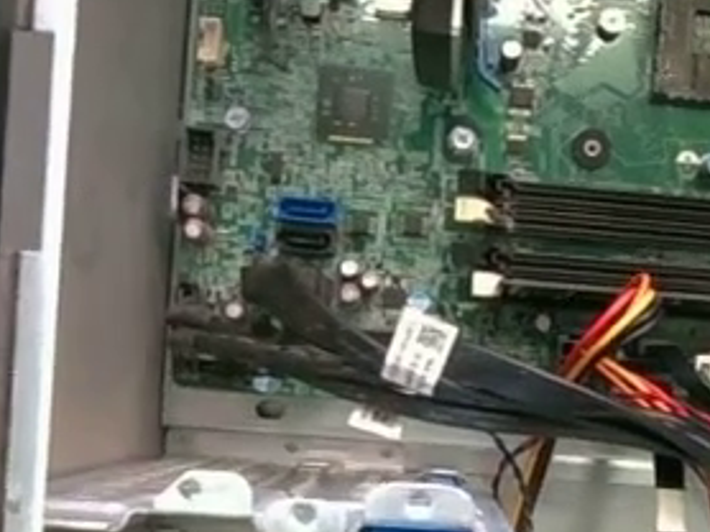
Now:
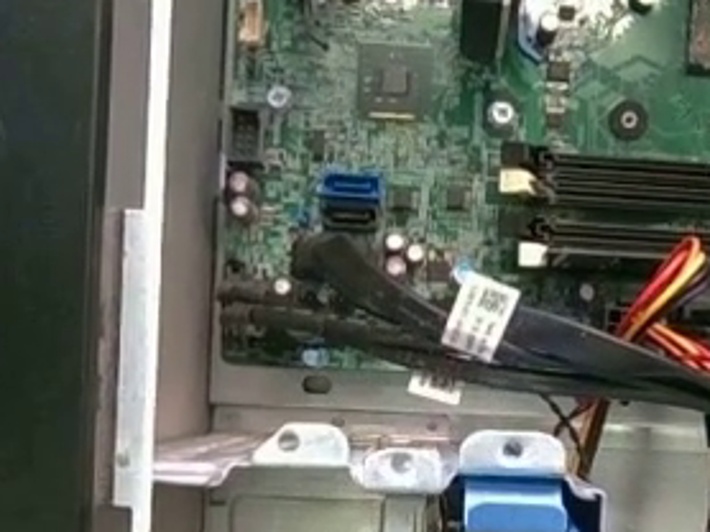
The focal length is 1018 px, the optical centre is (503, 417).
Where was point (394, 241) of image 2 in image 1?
[349, 267]
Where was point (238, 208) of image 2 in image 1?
[192, 230]
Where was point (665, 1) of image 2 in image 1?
[631, 29]
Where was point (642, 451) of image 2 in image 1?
[596, 483]
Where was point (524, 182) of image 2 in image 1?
[480, 211]
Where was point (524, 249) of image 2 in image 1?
[478, 279]
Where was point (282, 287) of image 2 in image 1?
[234, 311]
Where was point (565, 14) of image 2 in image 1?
[529, 40]
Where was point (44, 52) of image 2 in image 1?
out of view
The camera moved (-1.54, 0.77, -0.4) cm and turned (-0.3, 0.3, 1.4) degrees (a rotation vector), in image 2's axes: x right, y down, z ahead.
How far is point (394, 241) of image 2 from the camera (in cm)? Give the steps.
In image 1: (349, 267)
Lens distortion: small
Corrected for the turn = (349, 267) rotated by (0.3, -0.3, -1.4) degrees = (340, 265)
Parallax in x = 340 - 394 = -54 px
Pixels from centre = 340 - 503 = -163 px
Depth = (focal length * move right - pixels from centre * move ahead) / parallax = (1018 * (-1.54) - (-163) * (-0.4)) / (-54) = (-1567.72 - 65.2) / (-54) = -1632.92 / (-54) = 30.2 cm
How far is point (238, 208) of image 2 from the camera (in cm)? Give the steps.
In image 1: (192, 230)
Lens distortion: small
Corrected for the turn = (192, 230) rotated by (0.3, -0.3, -1.4) degrees = (181, 232)
Parallax in x = 181 - 238 = -57 px
Pixels from centre = 181 - 503 = -322 px
Depth = (focal length * move right - pixels from centre * move ahead) / parallax = (1018 * (-1.54) - (-322) * (-0.4)) / (-57) = (-1567.72 - 128.8) / (-57) = -1696.52 / (-57) = 29.8 cm
